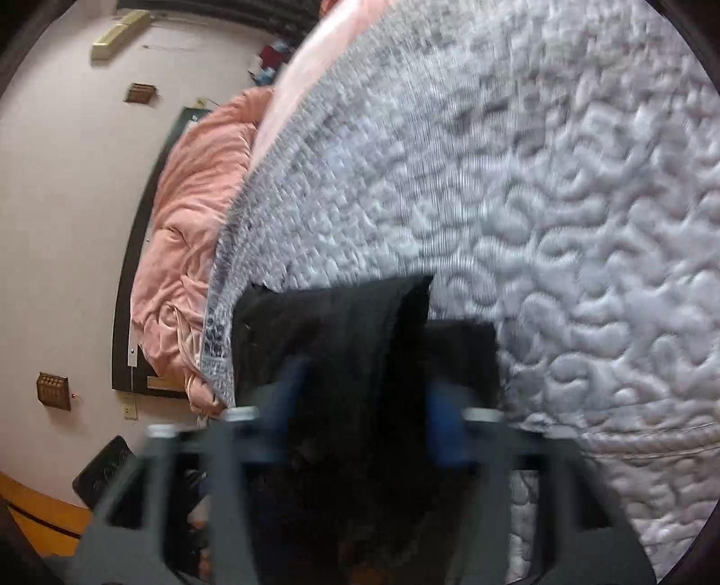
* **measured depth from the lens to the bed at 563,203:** 11.5cm
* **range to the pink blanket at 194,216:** 84.3cm
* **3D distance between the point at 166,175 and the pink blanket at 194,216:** 47.2cm
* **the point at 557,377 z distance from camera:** 11.1cm
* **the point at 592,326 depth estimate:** 9.8cm
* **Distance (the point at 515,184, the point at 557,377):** 11.4cm
